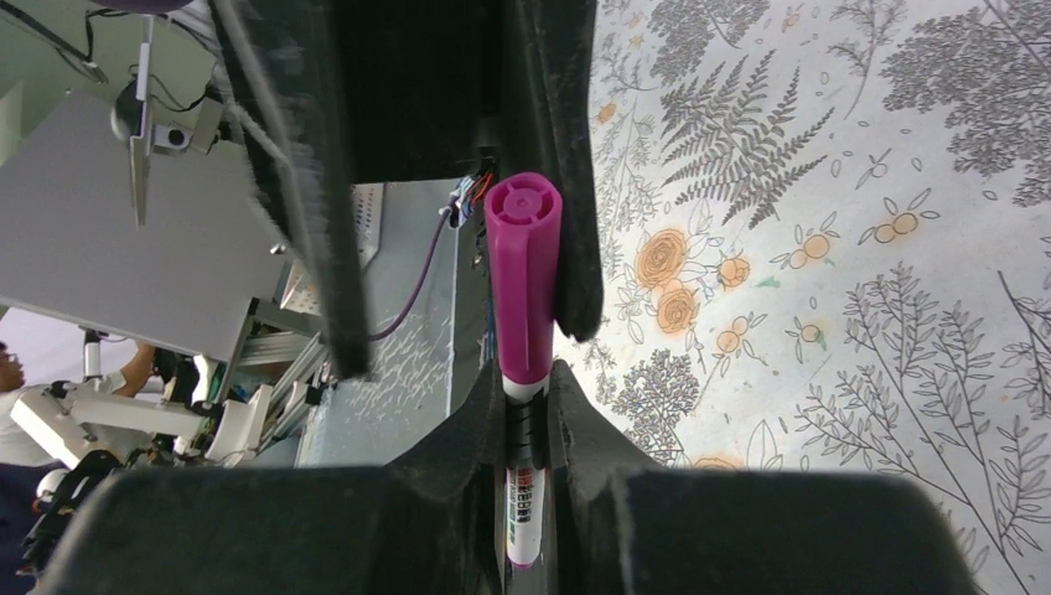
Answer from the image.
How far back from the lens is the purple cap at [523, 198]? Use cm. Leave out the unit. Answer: 8.5
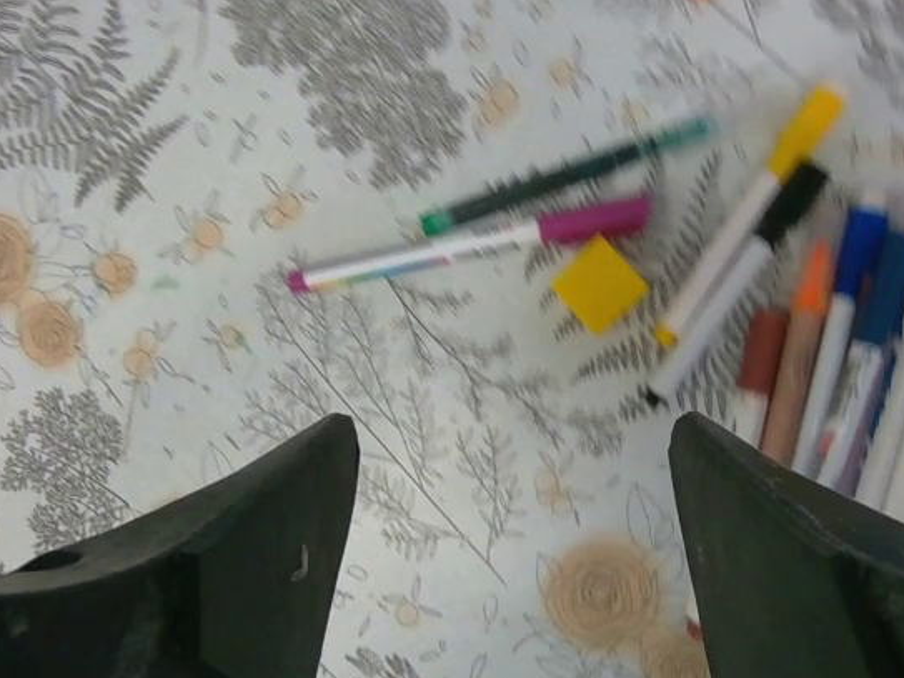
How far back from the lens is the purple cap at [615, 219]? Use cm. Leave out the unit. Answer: 26.5
